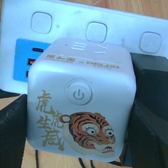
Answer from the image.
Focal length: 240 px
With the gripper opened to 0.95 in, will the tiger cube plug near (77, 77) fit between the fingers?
nope

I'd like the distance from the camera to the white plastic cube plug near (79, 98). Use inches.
Roughly 4.9 in from the viewpoint.

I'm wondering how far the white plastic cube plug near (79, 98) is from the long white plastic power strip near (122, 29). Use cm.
The distance is about 7.7 cm.

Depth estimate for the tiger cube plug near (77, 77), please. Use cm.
I'd say 12.2 cm.

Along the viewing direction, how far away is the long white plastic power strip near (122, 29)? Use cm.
The camera is 18.0 cm from the long white plastic power strip near (122, 29).

